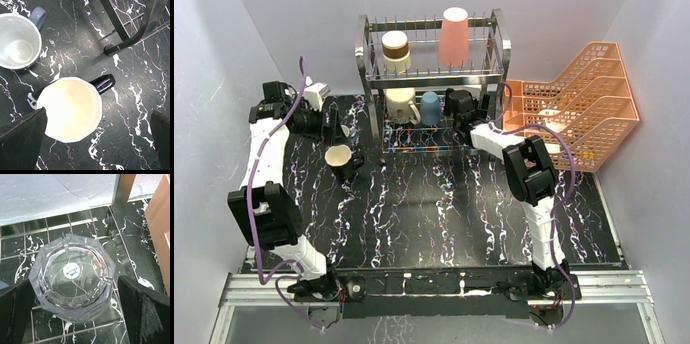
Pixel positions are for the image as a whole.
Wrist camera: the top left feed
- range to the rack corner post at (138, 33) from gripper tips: 4.7 in
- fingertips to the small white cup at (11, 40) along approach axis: 6.4 in
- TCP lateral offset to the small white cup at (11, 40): left by 5.6 in
